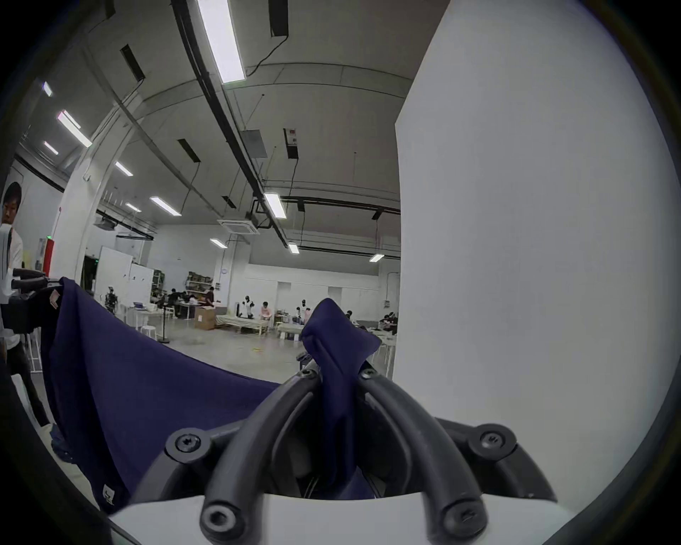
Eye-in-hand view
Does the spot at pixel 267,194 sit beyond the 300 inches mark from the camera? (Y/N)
N.
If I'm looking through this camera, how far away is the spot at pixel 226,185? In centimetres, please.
615.7 centimetres.
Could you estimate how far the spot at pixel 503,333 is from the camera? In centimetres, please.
42.4 centimetres.
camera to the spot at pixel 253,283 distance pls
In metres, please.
8.370 metres.
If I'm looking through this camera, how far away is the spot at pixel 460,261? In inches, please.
26.9 inches.
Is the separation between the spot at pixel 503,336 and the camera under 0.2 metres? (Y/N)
N.
